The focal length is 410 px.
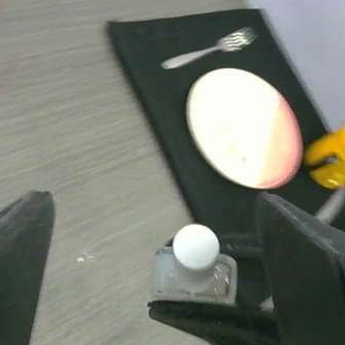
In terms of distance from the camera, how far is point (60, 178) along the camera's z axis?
1.641 ft

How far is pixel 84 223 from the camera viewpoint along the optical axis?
495mm

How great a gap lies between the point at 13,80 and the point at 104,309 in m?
0.308

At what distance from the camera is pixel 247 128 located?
65.5 centimetres

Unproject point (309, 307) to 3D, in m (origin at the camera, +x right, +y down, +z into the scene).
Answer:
(0.033, 0.033, 0.101)

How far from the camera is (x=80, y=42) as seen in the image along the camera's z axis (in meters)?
0.584

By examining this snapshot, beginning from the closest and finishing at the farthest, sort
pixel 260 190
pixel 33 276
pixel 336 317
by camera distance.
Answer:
pixel 336 317 < pixel 33 276 < pixel 260 190

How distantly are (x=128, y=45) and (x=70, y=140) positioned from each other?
185mm

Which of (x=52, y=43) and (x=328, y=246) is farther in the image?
(x=52, y=43)

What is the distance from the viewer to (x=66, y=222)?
48.6 cm

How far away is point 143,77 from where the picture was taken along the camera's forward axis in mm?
598

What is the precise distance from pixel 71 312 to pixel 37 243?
357 mm

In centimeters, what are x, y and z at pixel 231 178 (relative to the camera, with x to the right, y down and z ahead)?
(8.6, 0.9, 60.0)

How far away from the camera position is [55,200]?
0.488m

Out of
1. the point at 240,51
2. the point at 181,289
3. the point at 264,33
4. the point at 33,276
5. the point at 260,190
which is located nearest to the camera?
the point at 33,276

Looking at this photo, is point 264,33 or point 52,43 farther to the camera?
point 264,33

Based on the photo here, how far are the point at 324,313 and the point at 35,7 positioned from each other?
1.957ft

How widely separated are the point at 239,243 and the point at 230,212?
0.424 meters

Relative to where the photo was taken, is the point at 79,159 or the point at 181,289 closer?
the point at 181,289

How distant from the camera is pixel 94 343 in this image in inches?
17.85

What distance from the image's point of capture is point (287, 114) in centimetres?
70.2

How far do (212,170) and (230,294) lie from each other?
444 millimetres

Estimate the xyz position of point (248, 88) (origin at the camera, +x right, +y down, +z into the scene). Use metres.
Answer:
(0.128, -0.143, 0.687)
